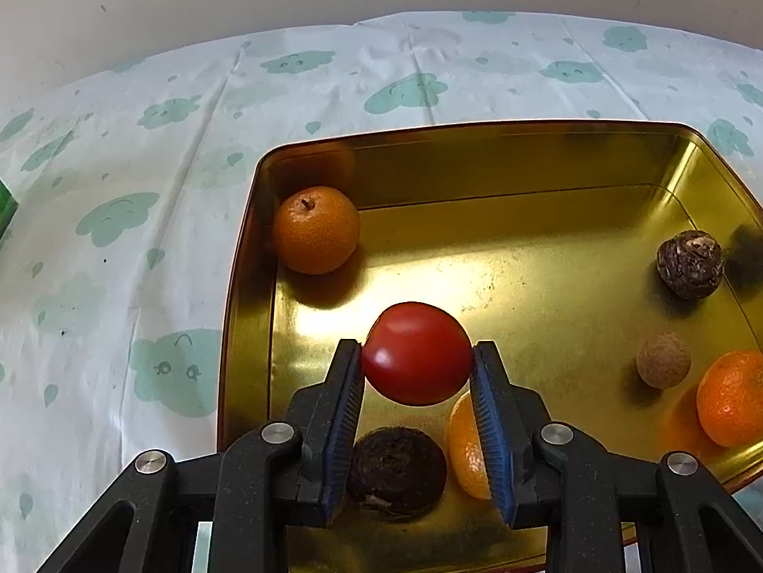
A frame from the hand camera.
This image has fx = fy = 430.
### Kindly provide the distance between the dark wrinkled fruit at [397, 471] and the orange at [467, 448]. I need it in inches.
~0.9 in

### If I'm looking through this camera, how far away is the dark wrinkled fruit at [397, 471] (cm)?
~12.2 cm

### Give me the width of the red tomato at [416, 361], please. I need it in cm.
~2.9 cm

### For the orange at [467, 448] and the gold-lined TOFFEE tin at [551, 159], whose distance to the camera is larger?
the gold-lined TOFFEE tin

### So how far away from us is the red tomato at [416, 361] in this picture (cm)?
~10.4 cm

